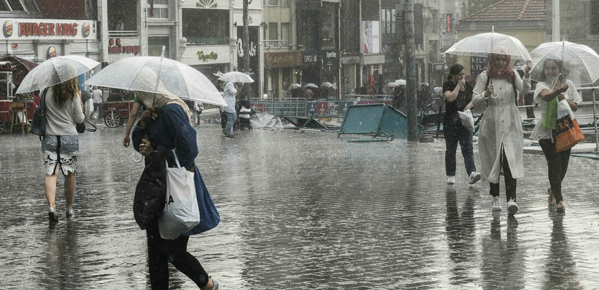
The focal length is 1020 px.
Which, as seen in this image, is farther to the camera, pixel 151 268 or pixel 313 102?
pixel 313 102

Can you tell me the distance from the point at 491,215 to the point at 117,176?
22.6 ft

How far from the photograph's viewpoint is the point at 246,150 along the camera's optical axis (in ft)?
69.1

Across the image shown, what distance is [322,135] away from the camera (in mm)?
26983

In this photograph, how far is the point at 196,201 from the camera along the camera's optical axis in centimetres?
607

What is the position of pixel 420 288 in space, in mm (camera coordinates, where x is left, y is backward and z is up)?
(-809, -6825, -955)

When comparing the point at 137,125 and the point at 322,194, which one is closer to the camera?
the point at 137,125

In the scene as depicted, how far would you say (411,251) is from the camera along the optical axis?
8.28 m

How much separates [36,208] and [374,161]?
286 inches

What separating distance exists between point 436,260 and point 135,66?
2.90 m

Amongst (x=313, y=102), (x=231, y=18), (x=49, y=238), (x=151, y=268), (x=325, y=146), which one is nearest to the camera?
(x=151, y=268)

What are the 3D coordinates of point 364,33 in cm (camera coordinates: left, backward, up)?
(-470, -7394, 805)

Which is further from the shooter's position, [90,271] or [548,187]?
[548,187]

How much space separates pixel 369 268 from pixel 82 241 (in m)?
2.87

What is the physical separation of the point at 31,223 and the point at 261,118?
22080 millimetres

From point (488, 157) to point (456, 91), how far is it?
2.27 meters

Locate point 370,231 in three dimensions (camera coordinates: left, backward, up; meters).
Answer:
(-0.65, -9.42, -0.80)

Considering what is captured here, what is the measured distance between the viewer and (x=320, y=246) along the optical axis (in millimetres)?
8613

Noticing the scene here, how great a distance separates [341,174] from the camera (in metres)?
15.2

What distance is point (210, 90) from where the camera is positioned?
6465 mm

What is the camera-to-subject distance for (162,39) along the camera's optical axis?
178ft

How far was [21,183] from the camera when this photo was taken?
1460cm

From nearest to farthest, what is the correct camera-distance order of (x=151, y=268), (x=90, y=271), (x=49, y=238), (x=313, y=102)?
(x=151, y=268) → (x=90, y=271) → (x=49, y=238) → (x=313, y=102)
